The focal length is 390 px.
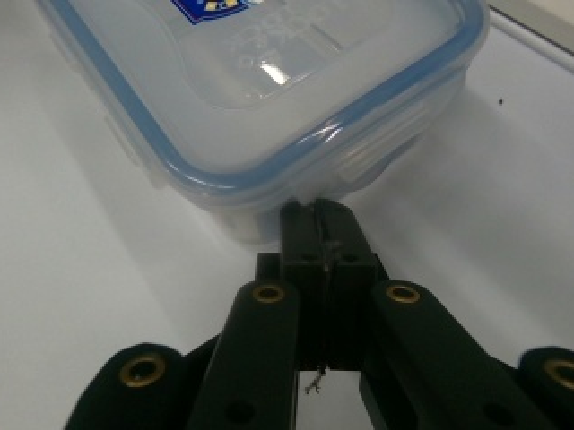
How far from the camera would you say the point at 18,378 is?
0.11 metres

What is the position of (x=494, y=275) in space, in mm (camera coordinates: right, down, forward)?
(62, 18, 119)

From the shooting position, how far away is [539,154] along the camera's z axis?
5.31 inches

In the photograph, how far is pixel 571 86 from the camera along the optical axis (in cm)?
14.6

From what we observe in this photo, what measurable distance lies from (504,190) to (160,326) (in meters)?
0.12

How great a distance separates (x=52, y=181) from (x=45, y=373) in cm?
6.9

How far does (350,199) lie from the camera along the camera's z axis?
13.2 cm

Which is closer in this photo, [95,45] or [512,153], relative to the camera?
[95,45]

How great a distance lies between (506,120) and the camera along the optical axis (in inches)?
5.58

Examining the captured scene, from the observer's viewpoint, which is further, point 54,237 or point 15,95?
point 15,95

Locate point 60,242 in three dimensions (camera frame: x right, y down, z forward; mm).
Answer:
(-79, 10, 132)

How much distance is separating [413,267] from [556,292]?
0.04m

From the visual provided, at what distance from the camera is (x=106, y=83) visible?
9.7 cm

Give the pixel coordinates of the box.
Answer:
[271,99]

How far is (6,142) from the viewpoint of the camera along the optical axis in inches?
6.02

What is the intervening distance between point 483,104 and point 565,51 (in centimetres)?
3.7

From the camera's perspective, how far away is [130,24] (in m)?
0.10

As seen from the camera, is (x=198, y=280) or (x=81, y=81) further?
(x=81, y=81)
